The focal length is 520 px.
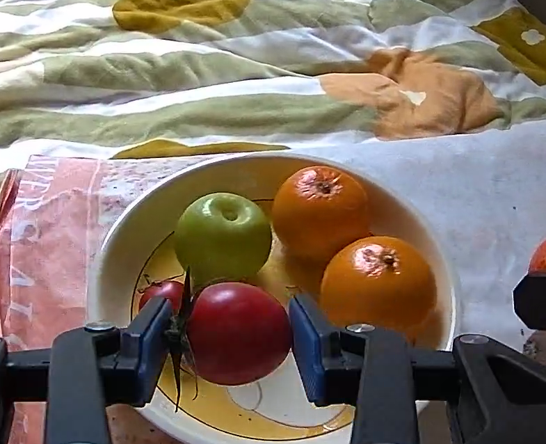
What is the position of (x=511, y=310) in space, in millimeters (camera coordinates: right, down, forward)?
(152, 57, 303)

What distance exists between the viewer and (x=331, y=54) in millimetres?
809

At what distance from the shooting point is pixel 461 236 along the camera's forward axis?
343 mm

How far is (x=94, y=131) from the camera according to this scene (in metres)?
0.69

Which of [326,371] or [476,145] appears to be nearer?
[326,371]

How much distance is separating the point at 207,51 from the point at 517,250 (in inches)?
23.97

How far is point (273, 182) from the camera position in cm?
33.6

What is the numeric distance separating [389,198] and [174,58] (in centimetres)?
56.6

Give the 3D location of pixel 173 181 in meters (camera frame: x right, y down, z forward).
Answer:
(-0.061, -0.024, 0.314)

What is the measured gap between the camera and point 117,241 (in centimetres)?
28.4

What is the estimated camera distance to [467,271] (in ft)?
1.06

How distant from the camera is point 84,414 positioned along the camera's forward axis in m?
0.07

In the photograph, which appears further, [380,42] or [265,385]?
[380,42]

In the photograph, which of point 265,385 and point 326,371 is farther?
point 265,385

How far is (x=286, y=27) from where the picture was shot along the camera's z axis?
82.4 centimetres

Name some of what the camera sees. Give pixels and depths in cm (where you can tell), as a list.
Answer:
- small tomato (163,289)
- flowered quilt (99,56): 75.7 cm
- cream bowl (113,250): 27.9 cm
- red tomato (241,333): 13.7 cm
- green apple (222,236): 26.8 cm

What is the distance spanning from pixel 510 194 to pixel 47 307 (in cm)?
33.9

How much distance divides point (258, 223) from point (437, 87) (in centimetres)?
59.2
